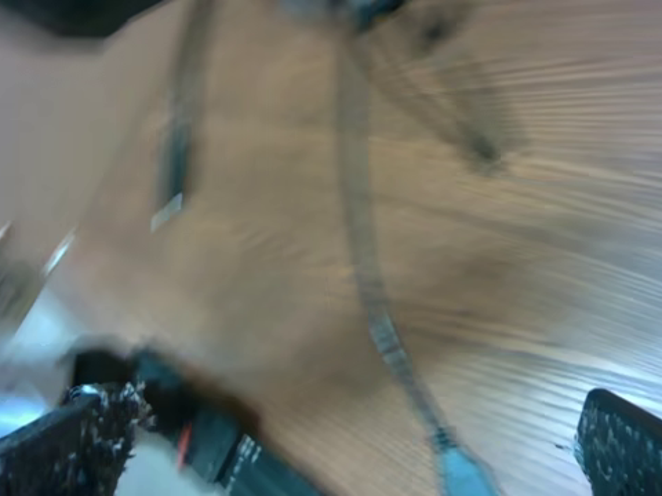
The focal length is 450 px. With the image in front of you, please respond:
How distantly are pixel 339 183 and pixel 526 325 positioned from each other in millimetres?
286

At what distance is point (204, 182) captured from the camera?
73.2cm

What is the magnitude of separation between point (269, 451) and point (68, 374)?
0.196 metres

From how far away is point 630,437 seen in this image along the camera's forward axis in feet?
0.241

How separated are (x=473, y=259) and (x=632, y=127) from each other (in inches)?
7.22

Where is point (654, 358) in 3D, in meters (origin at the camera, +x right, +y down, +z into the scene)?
(0.234, 0.081, 0.305)

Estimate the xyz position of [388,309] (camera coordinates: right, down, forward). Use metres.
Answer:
(0.058, 0.062, 0.449)

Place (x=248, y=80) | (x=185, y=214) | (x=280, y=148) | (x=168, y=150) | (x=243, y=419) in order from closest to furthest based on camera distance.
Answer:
(x=243, y=419) < (x=280, y=148) < (x=185, y=214) < (x=248, y=80) < (x=168, y=150)

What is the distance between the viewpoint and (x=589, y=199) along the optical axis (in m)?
0.375

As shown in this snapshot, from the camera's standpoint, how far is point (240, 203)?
2.157 feet

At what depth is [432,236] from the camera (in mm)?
452

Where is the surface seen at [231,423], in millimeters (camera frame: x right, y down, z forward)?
(-105, 186, 481)

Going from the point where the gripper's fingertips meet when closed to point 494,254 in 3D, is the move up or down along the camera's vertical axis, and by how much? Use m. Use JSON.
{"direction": "up", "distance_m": 0.029}

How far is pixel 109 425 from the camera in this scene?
90 mm

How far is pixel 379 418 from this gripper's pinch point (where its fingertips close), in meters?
0.339

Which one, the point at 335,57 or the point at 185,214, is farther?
the point at 185,214

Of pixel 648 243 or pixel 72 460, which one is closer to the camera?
pixel 72 460

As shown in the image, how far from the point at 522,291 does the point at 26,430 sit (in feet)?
1.220

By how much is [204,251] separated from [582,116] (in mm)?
507

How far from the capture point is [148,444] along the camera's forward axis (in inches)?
21.94

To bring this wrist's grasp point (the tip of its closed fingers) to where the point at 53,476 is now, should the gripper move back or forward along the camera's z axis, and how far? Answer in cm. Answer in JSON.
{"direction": "back", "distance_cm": 1.9}

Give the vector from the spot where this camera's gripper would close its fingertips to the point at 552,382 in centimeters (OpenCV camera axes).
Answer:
(16.7, 7.1, 24.3)

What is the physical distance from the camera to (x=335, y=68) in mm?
660

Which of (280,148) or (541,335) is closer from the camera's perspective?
(541,335)

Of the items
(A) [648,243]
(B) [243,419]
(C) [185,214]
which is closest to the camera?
(A) [648,243]

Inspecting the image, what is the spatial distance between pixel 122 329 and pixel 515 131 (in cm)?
61.4

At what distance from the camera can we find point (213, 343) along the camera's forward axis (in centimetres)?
57.3
